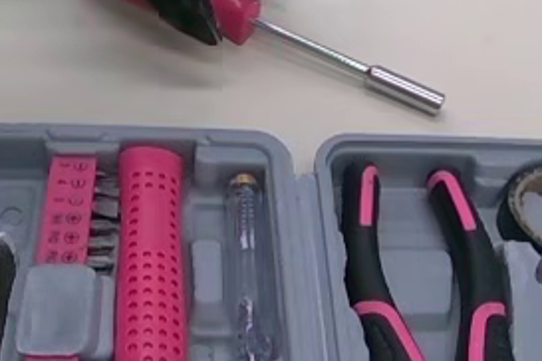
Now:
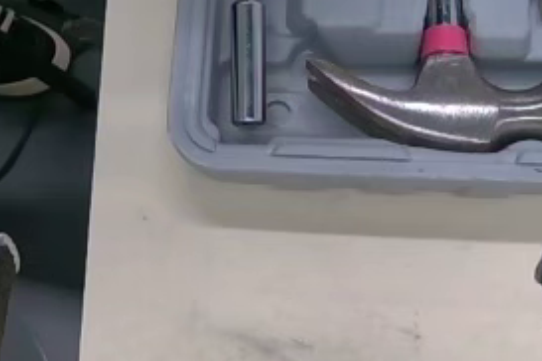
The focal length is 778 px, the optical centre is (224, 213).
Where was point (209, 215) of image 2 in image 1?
out of view
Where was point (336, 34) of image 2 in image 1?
out of view
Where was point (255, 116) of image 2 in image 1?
out of view
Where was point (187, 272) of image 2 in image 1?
out of view
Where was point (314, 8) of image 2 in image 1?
out of view
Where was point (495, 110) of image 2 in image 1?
out of view
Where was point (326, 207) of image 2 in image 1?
out of view
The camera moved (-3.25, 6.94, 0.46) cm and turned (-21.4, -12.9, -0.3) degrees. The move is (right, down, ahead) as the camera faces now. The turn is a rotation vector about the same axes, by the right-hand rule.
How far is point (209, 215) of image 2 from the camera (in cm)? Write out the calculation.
Same point in image 1: out of view, so can't triangulate
Depth ≈ 21.9 cm
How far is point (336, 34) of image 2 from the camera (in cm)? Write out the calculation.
Same point in image 1: out of view, so can't triangulate
Depth ≈ 21.4 cm
